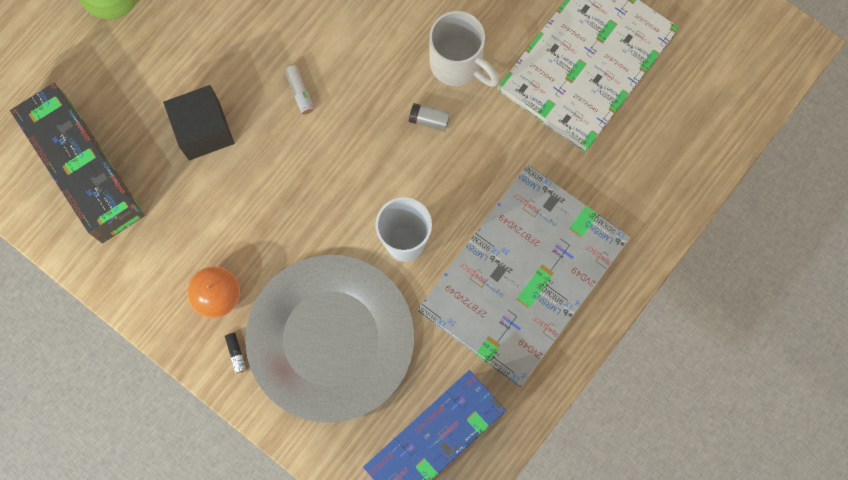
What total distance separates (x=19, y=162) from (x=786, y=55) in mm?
1030

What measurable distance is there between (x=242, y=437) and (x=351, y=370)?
0.828 metres

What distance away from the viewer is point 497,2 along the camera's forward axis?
1585 mm

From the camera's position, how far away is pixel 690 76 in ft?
5.120

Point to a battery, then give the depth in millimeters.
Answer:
[235,353], 1472 millimeters

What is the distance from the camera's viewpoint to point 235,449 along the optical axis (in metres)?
2.230

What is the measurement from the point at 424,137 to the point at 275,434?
43.1 cm

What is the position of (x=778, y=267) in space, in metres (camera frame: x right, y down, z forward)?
(0.697, 0.054, 2.298)

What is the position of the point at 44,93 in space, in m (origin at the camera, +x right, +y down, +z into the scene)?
(-0.485, -0.187, 1.492)

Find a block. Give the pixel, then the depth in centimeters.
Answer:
[198, 122], 148.5 centimeters

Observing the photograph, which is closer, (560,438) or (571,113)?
(571,113)

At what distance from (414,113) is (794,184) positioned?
1.105 meters

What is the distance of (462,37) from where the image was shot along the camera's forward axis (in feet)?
5.142

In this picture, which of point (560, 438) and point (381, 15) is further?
point (560, 438)

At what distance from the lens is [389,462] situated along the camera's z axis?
4.482 ft

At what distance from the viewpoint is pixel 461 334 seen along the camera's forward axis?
4.805 ft

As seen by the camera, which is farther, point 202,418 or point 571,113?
point 202,418

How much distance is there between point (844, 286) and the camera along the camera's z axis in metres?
2.289

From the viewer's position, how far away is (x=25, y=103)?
4.886ft
